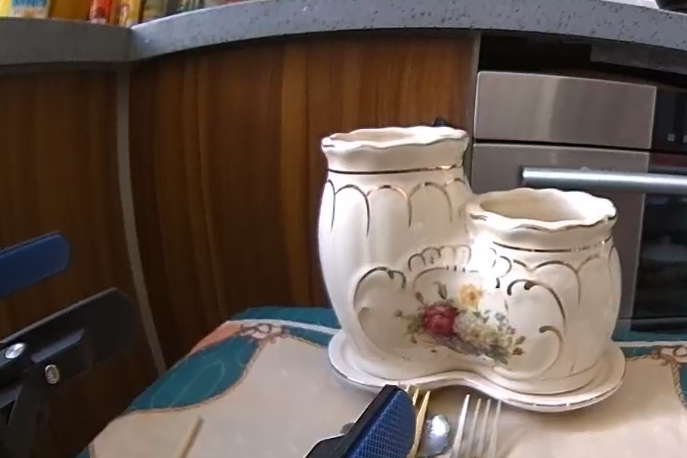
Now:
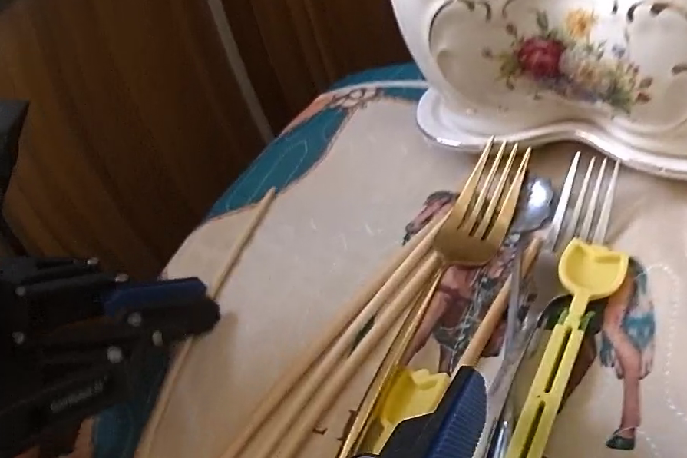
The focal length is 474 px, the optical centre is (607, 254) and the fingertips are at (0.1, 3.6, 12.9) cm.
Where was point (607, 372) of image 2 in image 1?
out of view
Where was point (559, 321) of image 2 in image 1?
out of view
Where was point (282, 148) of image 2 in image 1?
[198, 364]
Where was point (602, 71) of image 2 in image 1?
[486, 332]
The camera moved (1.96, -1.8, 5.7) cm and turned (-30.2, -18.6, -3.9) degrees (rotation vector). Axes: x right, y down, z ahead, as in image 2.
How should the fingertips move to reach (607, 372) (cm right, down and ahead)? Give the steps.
Same point in image 1: out of view, so can't triangulate
Estimated depth ~ 15.2 cm
Right of the camera = (x - centre x) * depth / focal length = (607 - 607) * 15.2 / 474 = 0.0 cm
Down from the camera = (y - centre y) * depth / focal length = (372 - 254) * 15.2 / 474 = 3.8 cm
Offset = (right, down, depth) - fingertips = (0.0, 3.8, 15.2) - (0.1, 3.6, 12.9) = (-0.1, 0.2, 2.3) cm
Would the fingertips close on that exact spot? no
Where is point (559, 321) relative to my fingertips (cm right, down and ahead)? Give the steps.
Same point in image 1: out of view, so can't triangulate
Estimated depth ~ 16.0 cm
Right of the camera = (x - centre x) * depth / focal length = (559 - 607) * 16.0 / 474 = -1.6 cm
Down from the camera = (y - centre y) * depth / focal length = (321 - 254) * 16.0 / 474 = 2.3 cm
Offset = (right, down, depth) - fingertips = (-1.6, 2.3, 16.0) - (0.1, 3.6, 12.9) = (-1.7, -1.3, 3.1) cm
Would the fingertips close on that exact spot? no
